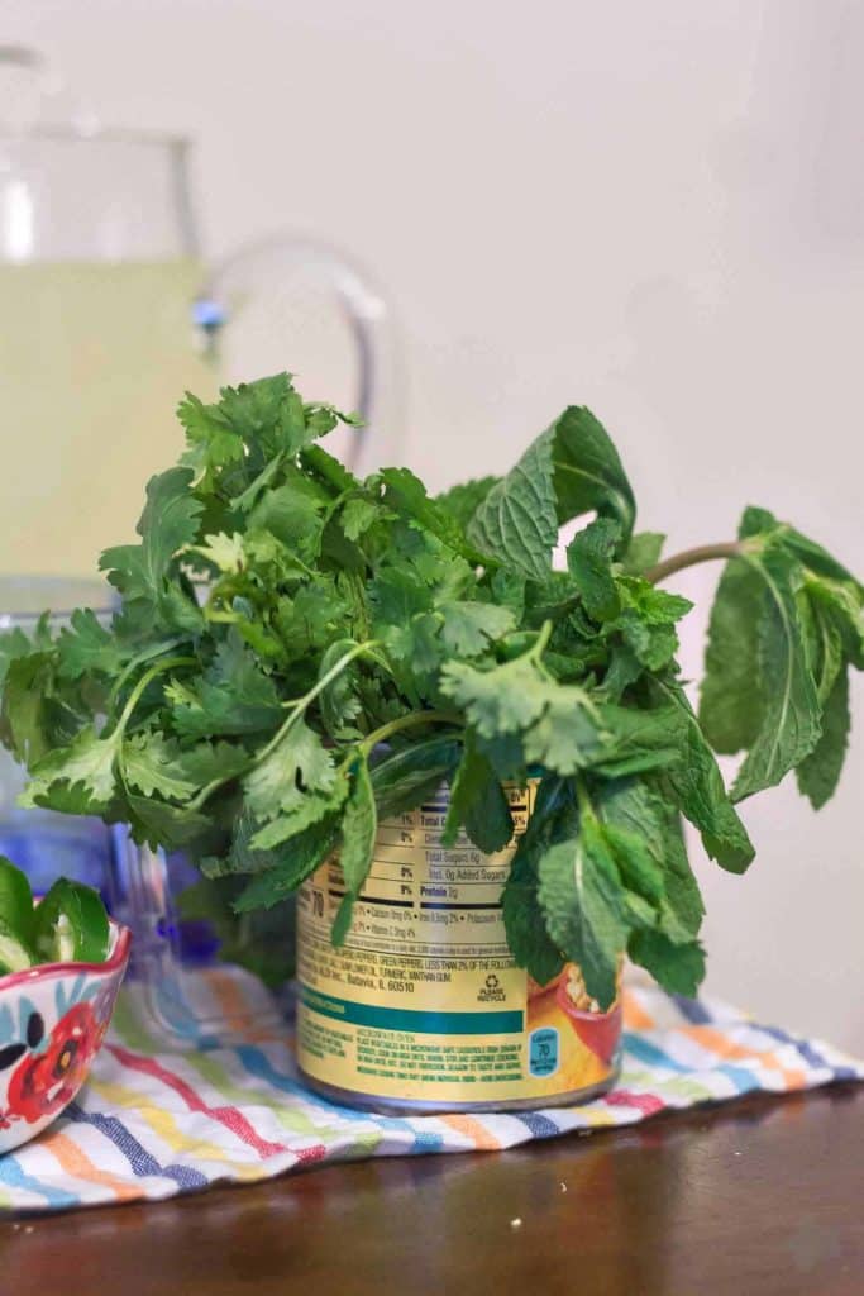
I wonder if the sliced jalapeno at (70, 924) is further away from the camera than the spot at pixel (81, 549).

no

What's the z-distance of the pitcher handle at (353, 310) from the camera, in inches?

33.1 inches or so.

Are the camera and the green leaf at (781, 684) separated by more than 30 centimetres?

yes

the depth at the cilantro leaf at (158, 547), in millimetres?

About 620 millimetres from the camera.

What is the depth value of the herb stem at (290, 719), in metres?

The herb stem at (290, 719) sits about 0.593 metres away.

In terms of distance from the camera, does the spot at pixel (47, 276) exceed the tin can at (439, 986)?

yes

